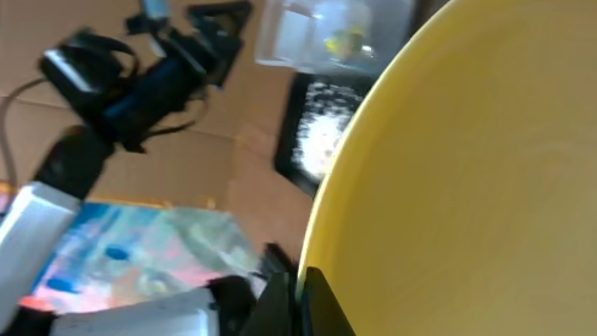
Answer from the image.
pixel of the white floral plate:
can't see any white floral plate
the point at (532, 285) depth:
14.2 cm
